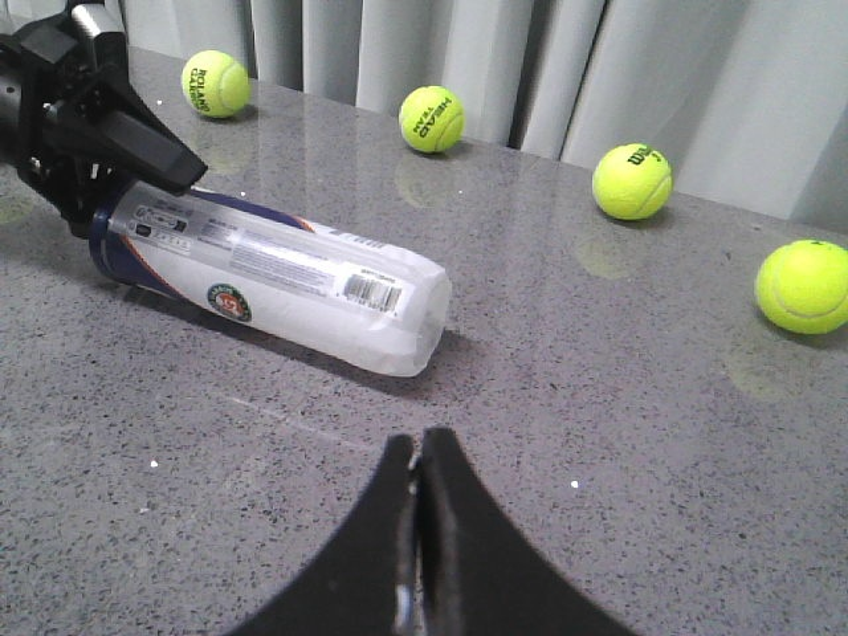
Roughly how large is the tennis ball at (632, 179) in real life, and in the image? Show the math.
Real span ≈ 6.6 cm
Endpoints: (632, 143), (632, 219)
Span in pixels = 219 - 143 = 76 px
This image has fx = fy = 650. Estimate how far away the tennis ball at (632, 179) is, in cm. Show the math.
Distance from the camera = focal length · real span / span in pixels = 650 · 6.6 / 76 = 56.4 cm
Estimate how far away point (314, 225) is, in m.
0.390
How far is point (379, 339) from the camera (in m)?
0.356
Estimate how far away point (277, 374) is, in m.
0.384
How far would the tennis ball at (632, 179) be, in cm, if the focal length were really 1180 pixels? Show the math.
Distance from the camera = focal length · real span / span in pixels = 1180 · 6.6 / 76 = 102.5 cm
